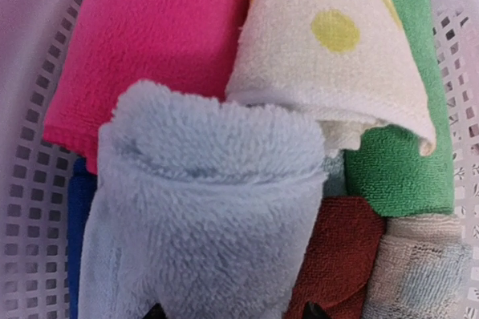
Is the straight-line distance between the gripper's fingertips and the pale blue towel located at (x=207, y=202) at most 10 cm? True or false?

true

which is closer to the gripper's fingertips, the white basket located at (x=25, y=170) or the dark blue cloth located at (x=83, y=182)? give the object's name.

the dark blue cloth

